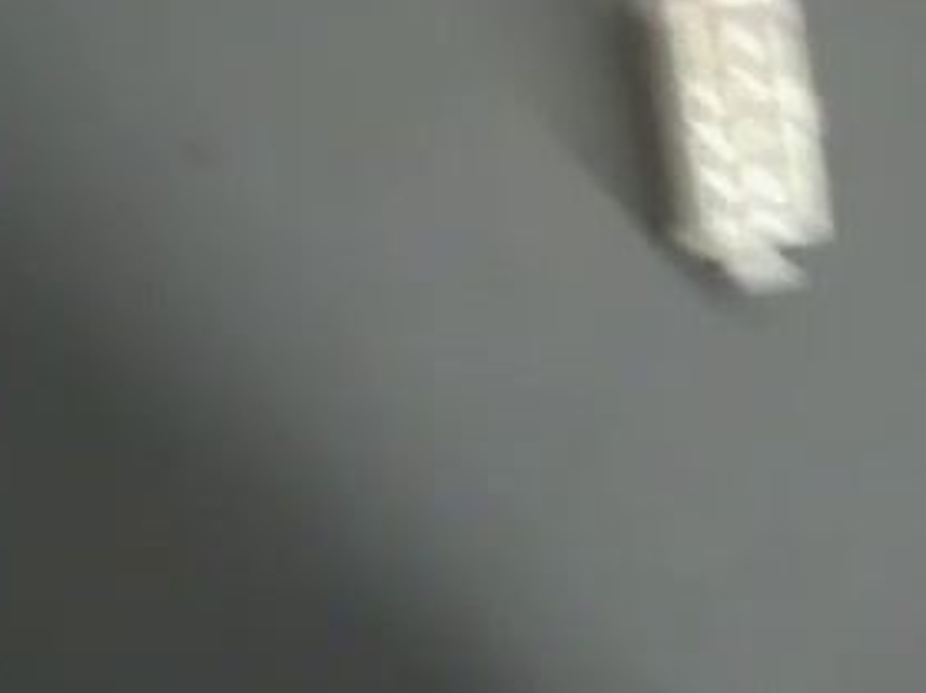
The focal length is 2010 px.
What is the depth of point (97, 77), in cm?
20.0
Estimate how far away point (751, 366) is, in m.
0.212
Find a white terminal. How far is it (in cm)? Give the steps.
Location: (738, 107)
Endpoints: (662, 121), (813, 100)
Size in pixels = √((813 − 662)² + (121 − 100)²) = 152 px
True size ≈ 1.5 cm
Distance from the camera = focal length × true size ÷ size in pixels = 2010 × 1.5 ÷ 152 = 19.8 cm
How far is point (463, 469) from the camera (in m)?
0.211
